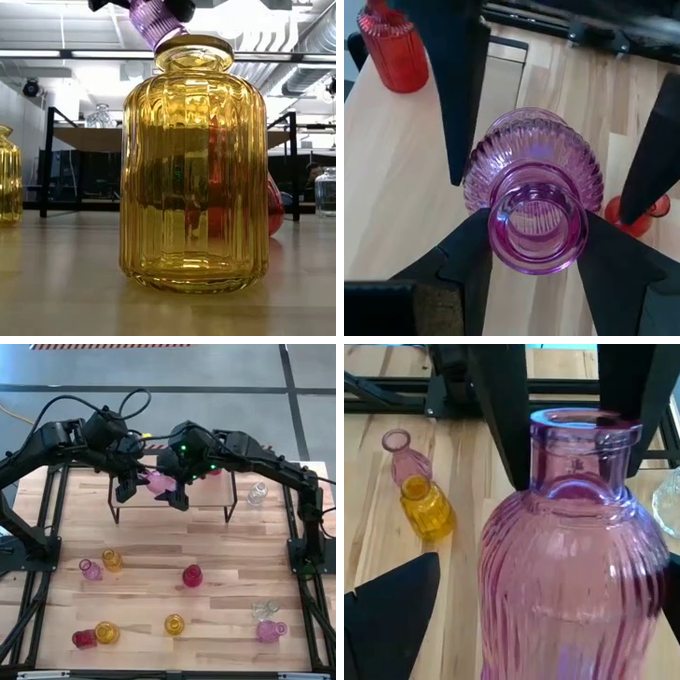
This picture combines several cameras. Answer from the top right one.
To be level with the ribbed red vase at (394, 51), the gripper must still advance 9.6 in.
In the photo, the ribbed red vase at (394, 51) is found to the left of the gripper.
